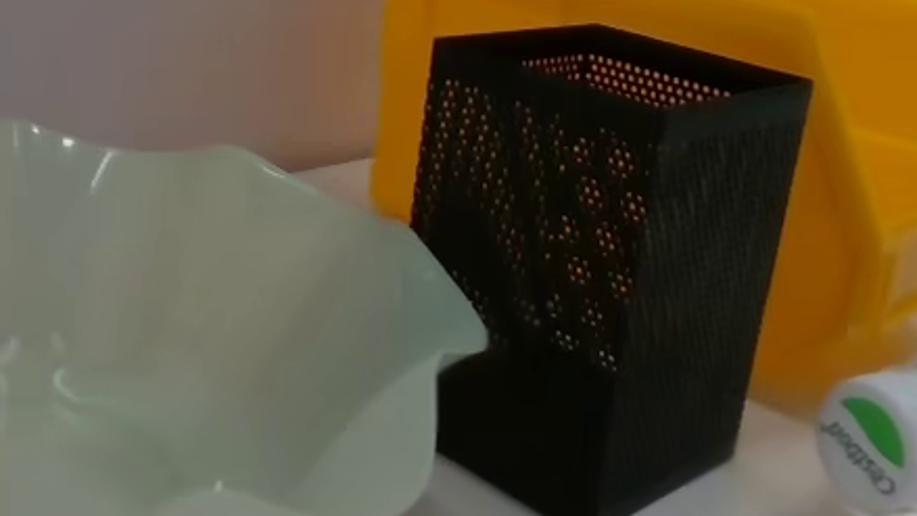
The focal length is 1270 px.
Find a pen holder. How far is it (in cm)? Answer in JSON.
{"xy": [606, 260], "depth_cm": 29.2}
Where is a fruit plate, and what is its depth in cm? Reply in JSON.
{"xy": [65, 362], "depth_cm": 35.0}
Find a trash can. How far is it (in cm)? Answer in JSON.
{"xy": [878, 92], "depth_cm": 48.1}
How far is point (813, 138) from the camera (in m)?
0.365
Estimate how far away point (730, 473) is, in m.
0.345
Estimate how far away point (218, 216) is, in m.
0.359
